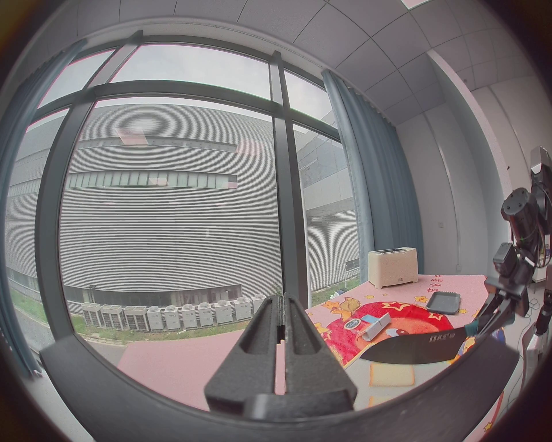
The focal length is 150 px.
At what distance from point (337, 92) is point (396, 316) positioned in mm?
1759

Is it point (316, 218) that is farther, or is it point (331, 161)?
point (331, 161)

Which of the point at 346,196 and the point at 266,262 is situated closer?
the point at 266,262

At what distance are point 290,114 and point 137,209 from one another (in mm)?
1082

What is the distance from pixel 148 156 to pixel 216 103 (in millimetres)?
553

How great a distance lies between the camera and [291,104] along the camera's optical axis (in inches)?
42.52

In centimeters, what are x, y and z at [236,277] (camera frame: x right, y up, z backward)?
(-21.0, -30.5, -75.3)

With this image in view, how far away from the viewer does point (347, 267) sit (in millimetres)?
1108

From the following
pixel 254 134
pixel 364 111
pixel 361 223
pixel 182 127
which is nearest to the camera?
pixel 182 127

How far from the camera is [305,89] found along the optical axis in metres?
1.231

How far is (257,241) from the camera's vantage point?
2.742ft

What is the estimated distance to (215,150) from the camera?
77.7 centimetres

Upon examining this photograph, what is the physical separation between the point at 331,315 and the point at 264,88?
5.036ft

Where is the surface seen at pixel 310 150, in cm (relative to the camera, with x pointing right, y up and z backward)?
(26.5, 53.4, -108.8)

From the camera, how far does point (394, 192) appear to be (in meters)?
1.350

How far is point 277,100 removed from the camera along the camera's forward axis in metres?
0.968

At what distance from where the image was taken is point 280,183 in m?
0.918
